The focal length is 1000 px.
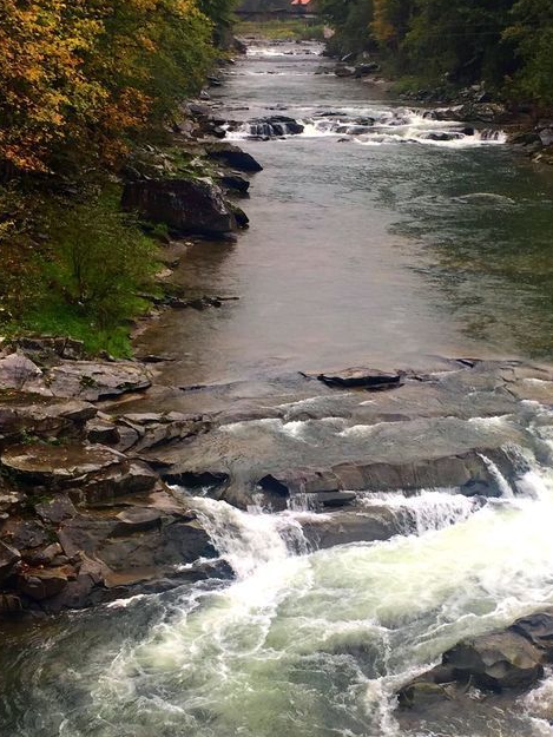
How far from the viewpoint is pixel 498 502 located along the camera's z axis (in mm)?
17902

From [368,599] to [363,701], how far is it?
241 centimetres

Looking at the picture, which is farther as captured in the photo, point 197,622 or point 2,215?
point 2,215

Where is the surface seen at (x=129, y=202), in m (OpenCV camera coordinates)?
(-4.83, -5.47, 34.65)

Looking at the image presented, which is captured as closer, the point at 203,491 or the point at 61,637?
the point at 61,637

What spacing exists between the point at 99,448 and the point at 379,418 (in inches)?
223

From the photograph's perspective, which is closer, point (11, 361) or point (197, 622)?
point (197, 622)

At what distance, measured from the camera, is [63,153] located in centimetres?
3078

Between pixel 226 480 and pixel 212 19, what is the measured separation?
5719cm

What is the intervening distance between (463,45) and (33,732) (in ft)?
222

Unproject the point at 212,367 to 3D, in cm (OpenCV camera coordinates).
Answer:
(-144, 1, 2346)

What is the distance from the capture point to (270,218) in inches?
1474

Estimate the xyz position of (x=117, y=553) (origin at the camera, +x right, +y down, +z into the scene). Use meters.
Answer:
(-2.56, 3.01, 16.30)

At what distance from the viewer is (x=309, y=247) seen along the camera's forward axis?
1328 inches

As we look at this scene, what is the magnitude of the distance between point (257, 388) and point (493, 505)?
6374 millimetres

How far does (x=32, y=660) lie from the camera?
46.4 ft

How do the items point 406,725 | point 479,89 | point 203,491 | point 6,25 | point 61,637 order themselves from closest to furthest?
point 406,725
point 61,637
point 203,491
point 6,25
point 479,89

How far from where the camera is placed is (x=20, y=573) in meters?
15.4

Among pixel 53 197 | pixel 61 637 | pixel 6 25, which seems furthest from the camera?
pixel 53 197

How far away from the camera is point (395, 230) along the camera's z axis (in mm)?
35495

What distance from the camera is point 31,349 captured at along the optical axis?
21944 mm

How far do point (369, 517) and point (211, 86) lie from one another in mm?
60792

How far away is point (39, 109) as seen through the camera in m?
23.0
